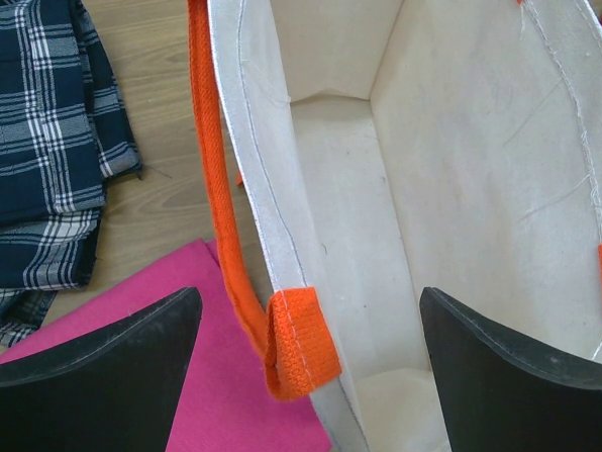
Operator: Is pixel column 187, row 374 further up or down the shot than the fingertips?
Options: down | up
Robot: down
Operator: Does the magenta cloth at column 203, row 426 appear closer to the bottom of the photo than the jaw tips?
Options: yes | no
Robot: yes
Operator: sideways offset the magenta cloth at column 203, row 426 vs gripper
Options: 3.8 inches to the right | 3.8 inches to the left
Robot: 3.8 inches to the left
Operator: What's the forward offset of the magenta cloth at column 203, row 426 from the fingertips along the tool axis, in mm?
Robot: 16 millimeters
